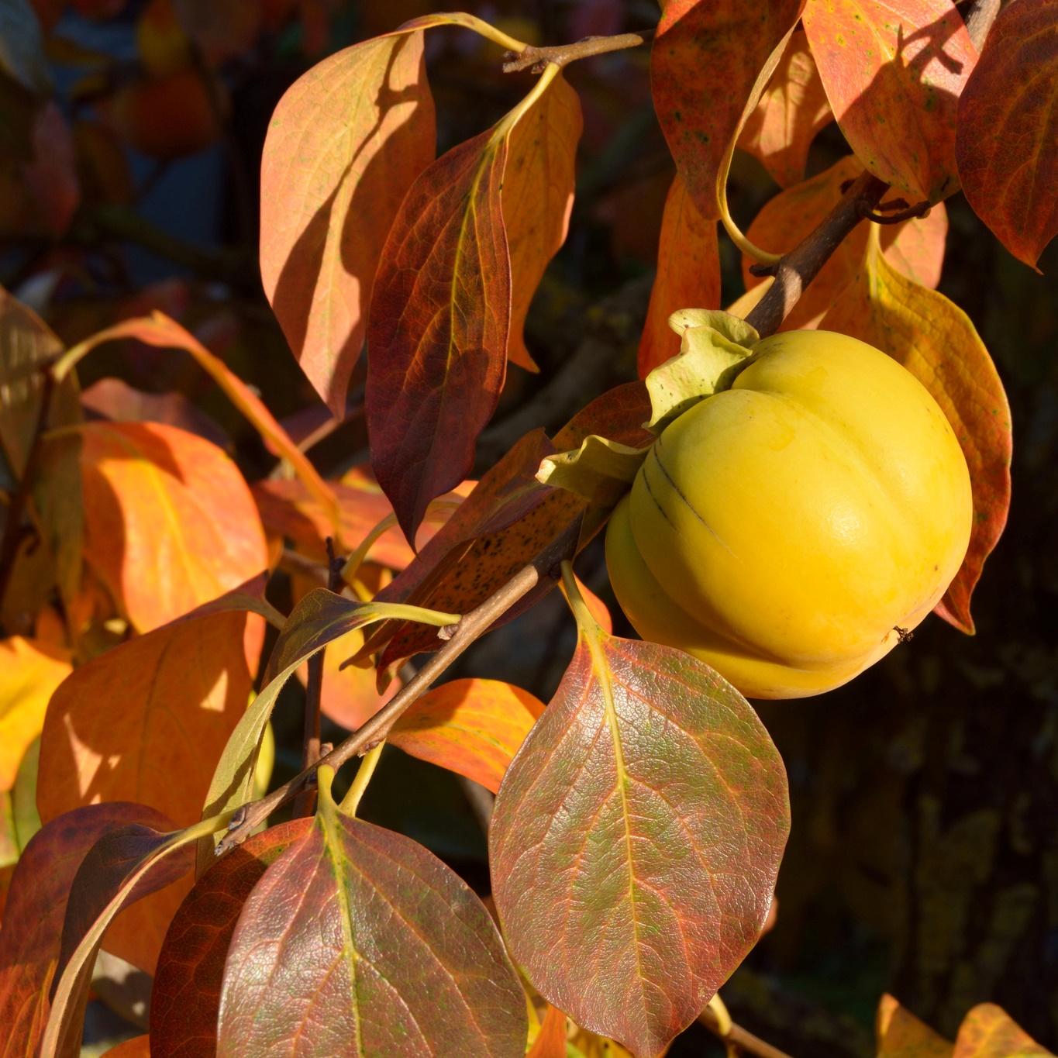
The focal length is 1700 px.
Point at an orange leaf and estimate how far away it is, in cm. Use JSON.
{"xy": [950, 387], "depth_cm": 35.9}
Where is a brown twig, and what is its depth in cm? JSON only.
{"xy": [413, 687], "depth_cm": 31.5}
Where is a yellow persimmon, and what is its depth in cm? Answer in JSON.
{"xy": [794, 518], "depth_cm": 29.8}
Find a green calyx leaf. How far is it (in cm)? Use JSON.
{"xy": [698, 362], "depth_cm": 32.1}
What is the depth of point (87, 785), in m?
0.404
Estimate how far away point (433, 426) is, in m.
0.356
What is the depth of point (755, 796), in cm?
31.0
